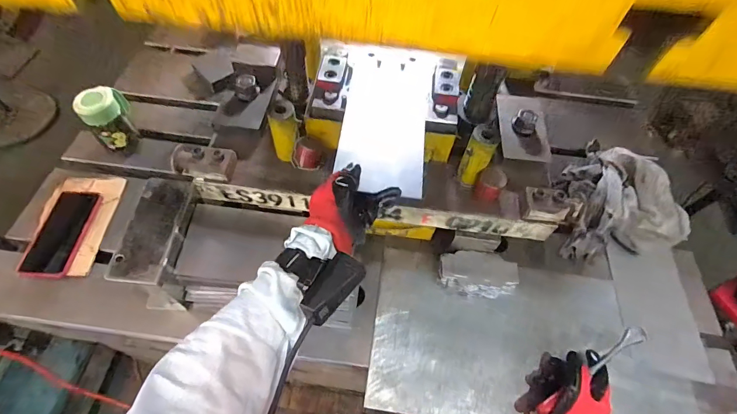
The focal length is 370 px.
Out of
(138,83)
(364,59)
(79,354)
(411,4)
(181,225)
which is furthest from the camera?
(79,354)

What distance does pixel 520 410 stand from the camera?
21.80 inches

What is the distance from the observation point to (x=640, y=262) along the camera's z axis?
2.254 feet

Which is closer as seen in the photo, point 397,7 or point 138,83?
point 397,7

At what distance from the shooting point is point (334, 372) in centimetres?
123.4

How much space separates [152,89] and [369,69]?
692 millimetres

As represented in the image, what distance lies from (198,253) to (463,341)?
0.444 metres

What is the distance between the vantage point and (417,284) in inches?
25.69

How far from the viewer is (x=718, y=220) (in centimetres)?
212.5

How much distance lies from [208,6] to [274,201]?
42.5cm

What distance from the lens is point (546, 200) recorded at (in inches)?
21.70

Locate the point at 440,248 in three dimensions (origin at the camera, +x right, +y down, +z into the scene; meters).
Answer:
(0.131, 0.076, 0.673)

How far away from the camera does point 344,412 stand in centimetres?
120.1

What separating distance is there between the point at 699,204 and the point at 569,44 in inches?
72.86

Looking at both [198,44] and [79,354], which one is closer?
[198,44]

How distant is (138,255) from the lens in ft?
1.725

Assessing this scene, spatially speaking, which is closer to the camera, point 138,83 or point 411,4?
point 411,4

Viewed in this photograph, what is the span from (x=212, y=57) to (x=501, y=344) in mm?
854

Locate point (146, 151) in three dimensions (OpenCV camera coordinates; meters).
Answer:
(-0.477, -0.120, 0.801)

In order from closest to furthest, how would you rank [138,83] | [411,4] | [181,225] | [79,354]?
[411,4] → [181,225] → [138,83] → [79,354]

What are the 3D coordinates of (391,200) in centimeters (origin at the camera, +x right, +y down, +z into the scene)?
(2.9, -0.8, 47.4)

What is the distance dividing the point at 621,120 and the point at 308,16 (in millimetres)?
985

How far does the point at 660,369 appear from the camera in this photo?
59.3 centimetres
